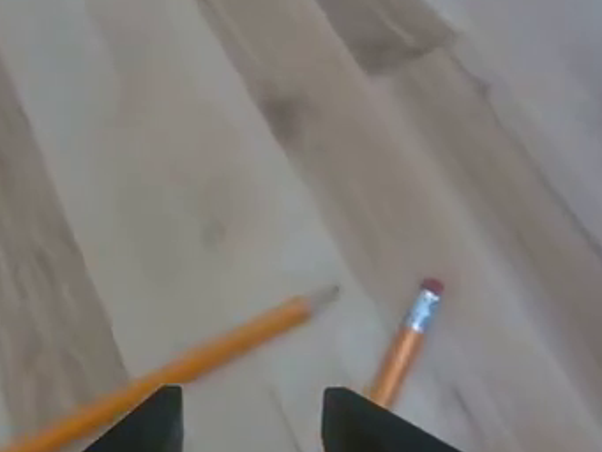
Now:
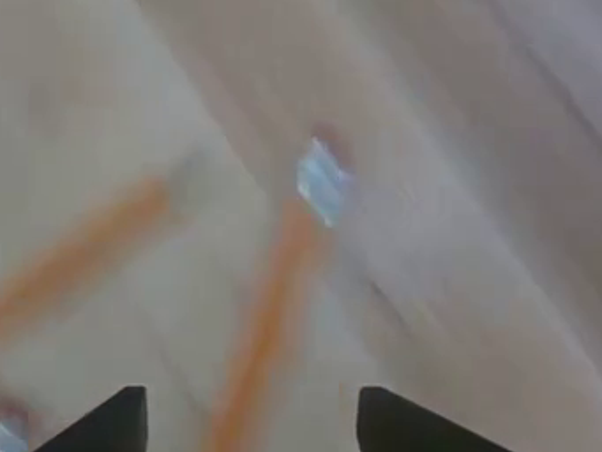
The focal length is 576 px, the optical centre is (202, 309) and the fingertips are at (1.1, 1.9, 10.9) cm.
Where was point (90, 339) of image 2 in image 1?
[230, 413]
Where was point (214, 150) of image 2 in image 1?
[341, 280]
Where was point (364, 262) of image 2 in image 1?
[450, 374]
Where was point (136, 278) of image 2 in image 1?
[274, 372]
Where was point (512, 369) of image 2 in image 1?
out of view
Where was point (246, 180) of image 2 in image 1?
[365, 303]
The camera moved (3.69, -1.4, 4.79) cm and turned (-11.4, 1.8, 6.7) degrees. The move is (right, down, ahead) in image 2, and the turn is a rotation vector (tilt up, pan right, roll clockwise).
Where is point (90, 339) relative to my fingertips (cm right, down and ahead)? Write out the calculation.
Match in image 1: (230, 413)
Lens distortion: small
Without the rotation = (230, 413) rotated by (11.4, -1.8, -6.7) degrees = (217, 295)
Parallax in x = 217 - 90 = 127 px
Pixels from centre = 217 - 202 = 15 px
Depth = (focal length * move right - pixels from centre * move ahead) / parallax = (576 * 3.69 - 15 * 4.79) / 127 = (2125.44 - 71.85) / 127 = 2053.59 / 127 = 16.2 cm
Right of the camera = (x - centre x) * depth / focal length = (90 - 202) * 16.2 / 576 = -3.1 cm
Down from the camera = (y - centre y) * depth / focal length = (339 - 309) * 16.2 / 576 = 0.8 cm
From the fingertips = (right, down, depth) - fingertips = (-3.1, 0.8, 16.2) - (1.1, 1.9, 10.9) = (-4.2, -1.1, 5.3) cm
Is that point where the fingertips would close? no
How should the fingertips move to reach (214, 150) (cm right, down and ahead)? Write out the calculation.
Match in image 1: (341, 280)
Lens distortion: small
Without the rotation = (341, 280) rotated by (11.4, -1.8, -6.7) degrees = (315, 148)
Parallax in x = 315 - 214 = 101 px
Pixels from centre = 315 - 202 = 113 px
Depth = (focal length * move right - pixels from centre * move ahead) / parallax = (576 * 3.69 - 113 * 4.79) / 101 = (2125.44 - 541.27) / 101 = 1584.17 / 101 = 15.7 cm
Right of the camera = (x - centre x) * depth / focal length = (214 - 202) * 15.7 / 576 = 0.3 cm
Down from the camera = (y - centre y) * depth / focal length = (150 - 309) * 15.7 / 576 = -4.3 cm
From the fingertips = (right, down, depth) - fingertips = (0.3, -4.3, 15.7) - (1.1, 1.9, 10.9) = (-0.8, -6.2, 4.8) cm
Is that point where the fingertips would close? no
